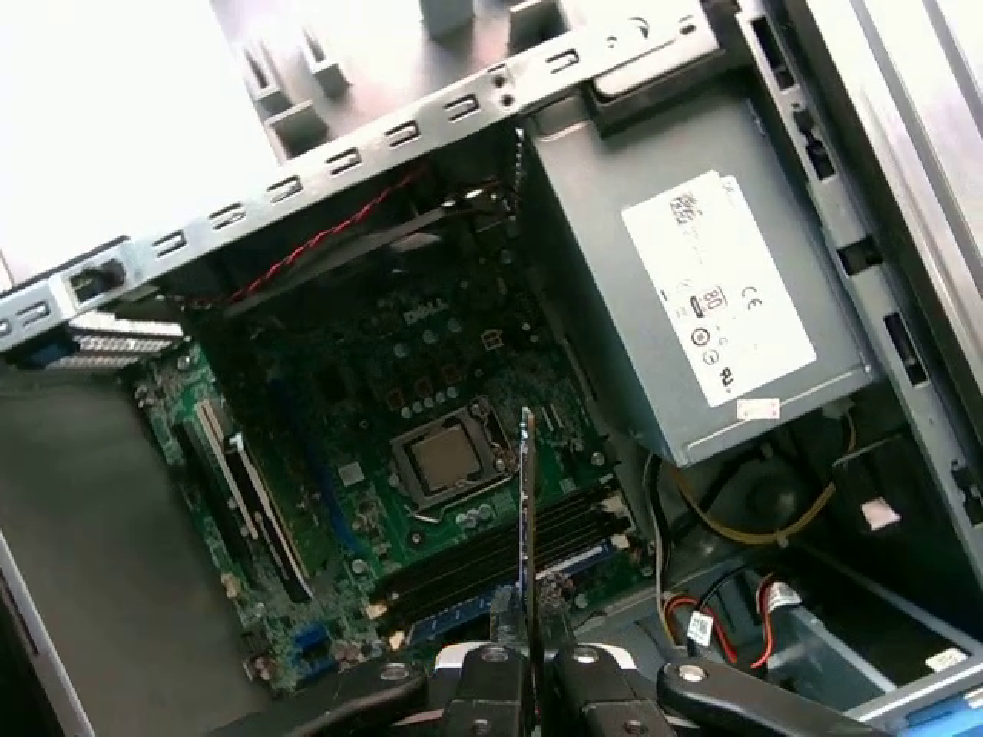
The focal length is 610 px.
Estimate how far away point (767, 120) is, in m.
0.214
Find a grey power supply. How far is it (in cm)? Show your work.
Position in the image: (691, 290)
Endpoints: (633, 126), (756, 434)
Size in pixels = sqrt((756 - 633)^2 + (434 - 126)^2) = 332 px
True size: about 12.0 cm
Distance = focal length * true size / size in pixels = 610 * 12.0 / 332 = 22.0 cm
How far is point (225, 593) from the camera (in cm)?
36.7
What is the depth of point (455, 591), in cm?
35.7
